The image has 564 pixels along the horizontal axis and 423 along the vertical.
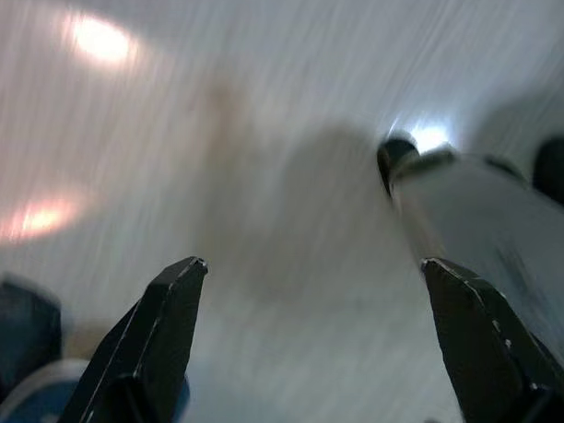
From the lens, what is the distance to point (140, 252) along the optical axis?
63.3 cm

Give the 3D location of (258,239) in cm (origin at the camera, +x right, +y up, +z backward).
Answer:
(-3.8, -4.4, -60.5)

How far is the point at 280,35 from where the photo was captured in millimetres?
522

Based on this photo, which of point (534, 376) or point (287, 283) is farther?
point (287, 283)

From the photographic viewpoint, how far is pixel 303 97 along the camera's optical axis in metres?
0.545

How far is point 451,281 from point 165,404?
0.074 metres

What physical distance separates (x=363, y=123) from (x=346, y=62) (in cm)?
8.8

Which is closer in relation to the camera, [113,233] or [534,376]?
[534,376]

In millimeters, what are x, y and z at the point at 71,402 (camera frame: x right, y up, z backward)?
(-36, -33, -64)

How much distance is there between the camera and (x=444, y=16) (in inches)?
19.66

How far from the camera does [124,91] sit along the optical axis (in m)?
0.573

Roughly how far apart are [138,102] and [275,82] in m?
0.212

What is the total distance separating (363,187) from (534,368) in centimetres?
50.8

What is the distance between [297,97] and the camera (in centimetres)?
54.6

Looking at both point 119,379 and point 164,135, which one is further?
point 164,135

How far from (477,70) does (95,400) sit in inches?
22.98

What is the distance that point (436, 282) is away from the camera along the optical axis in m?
0.105

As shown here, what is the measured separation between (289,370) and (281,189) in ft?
1.077

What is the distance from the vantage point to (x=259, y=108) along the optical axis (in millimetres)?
554

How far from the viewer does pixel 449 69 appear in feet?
1.683

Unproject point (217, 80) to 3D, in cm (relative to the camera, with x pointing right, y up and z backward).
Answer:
(-9.4, 19.2, -55.2)
